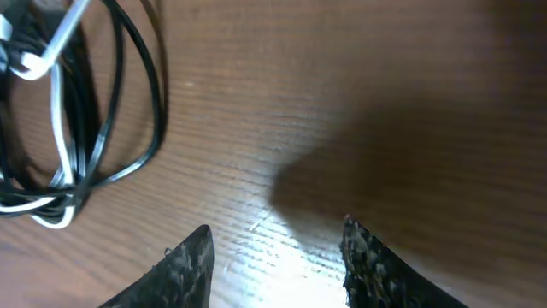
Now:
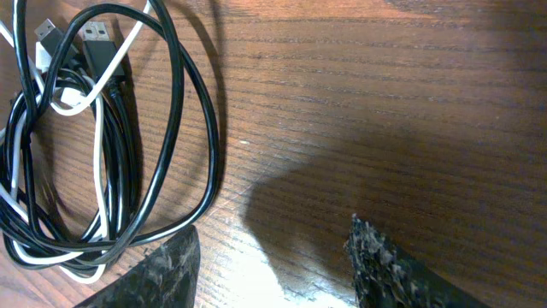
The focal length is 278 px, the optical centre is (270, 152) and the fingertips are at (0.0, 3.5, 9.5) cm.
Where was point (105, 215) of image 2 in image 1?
[70, 165]
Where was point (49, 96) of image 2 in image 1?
[12, 64]
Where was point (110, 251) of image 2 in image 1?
[75, 192]
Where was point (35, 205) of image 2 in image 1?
[8, 166]
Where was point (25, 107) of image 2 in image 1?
out of view
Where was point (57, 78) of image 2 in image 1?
[18, 46]
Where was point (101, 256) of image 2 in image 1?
[67, 198]
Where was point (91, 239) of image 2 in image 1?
[57, 187]
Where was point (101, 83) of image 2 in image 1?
[56, 51]
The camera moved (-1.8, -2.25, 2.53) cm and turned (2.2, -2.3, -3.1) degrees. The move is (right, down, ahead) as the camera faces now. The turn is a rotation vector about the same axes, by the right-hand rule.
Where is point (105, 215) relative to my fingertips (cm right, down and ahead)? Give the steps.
In image 1: (70, 165)
Lens distortion: small
Corrected for the turn = (70, 165) rotated by (-2.2, 2.3, 3.1) degrees = (85, 165)
Shift in y = 165 - 215 = -50 px
Pixels from centre = 165 - 152 = 13 px
Depth = (focal length × move down - pixels from centre × move ahead) / shift = (278 × (-2.25) - 13 × 2.53) / (-50) = (-625.5 - 32.89) / (-50) = -658.39 / (-50) = 13.2 cm
Right of the camera = (x - centre x) × depth / focal length = (105 - 270) × 13.2 / 278 = -7.8 cm
Down from the camera = (y - centre y) × depth / focal length = (215 - 152) × 13.2 / 278 = 3.0 cm
From the fingertips = (right, down, depth) - fingertips = (-7.8, 3.0, 13.2) - (0.0, 3.5, 9.5) = (-7.8, -0.5, 3.7) cm
Between the fingers? no
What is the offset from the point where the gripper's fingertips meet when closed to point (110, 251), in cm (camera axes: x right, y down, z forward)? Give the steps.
In image 1: (75, 192)
Lens distortion: small
Corrected for the turn = (75, 192) rotated by (-2.2, 2.3, 3.1) degrees = (88, 192)
Shift in y = 192 - 251 = -59 px
Pixels from centre = 192 - 152 = 40 px
Depth = (focal length × move down - pixels from centre × move ahead) / shift = (278 × (-2.25) - 40 × 2.53) / (-59) = (-625.5 - 101.2) / (-59) = -726.7 / (-59) = 12.3 cm
Right of the camera = (x - centre x) × depth / focal length = (110 - 270) × 12.3 / 278 = -7.1 cm
Down from the camera = (y - centre y) × depth / focal length = (251 - 152) × 12.3 / 278 = 4.4 cm
From the fingertips = (right, down, depth) - fingertips = (-7.1, 4.4, 12.3) - (0.0, 3.5, 9.5) = (-7.1, 0.9, 2.8) cm
Between the fingers? no
